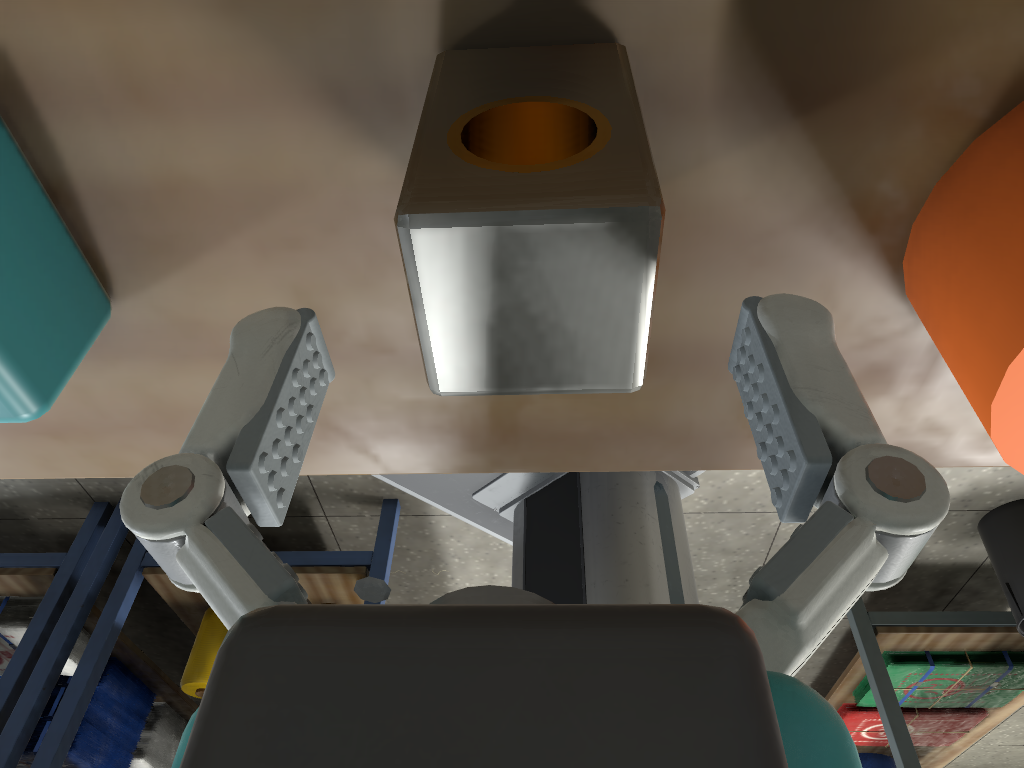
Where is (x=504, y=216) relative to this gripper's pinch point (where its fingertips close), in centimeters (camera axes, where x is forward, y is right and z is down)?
(-1.0, -0.4, -1.8)

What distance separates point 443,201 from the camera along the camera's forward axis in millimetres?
111

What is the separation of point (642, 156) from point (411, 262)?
0.141ft

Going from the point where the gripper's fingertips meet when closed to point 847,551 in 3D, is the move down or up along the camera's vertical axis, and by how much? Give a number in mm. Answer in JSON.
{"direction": "down", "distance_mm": 28}

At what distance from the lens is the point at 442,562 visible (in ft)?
6.583

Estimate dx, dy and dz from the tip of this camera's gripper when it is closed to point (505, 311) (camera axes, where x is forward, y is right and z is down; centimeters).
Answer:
(0.3, -0.4, -0.4)

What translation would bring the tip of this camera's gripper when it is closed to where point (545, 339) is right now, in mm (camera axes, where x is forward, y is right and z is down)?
(8, 4, 1)

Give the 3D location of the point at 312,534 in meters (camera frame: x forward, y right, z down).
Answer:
(1.916, -0.551, 0.416)

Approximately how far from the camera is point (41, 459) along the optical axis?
274mm

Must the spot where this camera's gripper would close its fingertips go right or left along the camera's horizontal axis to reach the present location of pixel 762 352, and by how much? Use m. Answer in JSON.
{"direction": "right", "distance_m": 0.035}

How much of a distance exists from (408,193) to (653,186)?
0.130 ft

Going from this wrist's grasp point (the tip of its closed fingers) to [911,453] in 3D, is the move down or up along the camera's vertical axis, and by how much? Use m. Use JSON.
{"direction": "down", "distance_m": 0.018}

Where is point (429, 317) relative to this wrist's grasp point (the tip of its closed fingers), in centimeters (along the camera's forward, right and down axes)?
(0.5, -1.7, -0.3)

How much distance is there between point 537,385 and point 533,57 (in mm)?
72

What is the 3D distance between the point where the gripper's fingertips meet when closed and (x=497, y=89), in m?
0.055

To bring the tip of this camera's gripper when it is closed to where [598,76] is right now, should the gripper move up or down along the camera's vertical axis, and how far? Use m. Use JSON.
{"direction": "up", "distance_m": 0.054}

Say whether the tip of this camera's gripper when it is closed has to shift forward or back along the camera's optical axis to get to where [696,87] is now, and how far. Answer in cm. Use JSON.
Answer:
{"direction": "forward", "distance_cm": 4.3}

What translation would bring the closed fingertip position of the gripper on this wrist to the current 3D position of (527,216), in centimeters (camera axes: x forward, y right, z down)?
(-1.0, 0.0, -1.8)

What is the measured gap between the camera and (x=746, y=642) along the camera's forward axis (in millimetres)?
38

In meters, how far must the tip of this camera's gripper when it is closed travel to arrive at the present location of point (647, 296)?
0.022
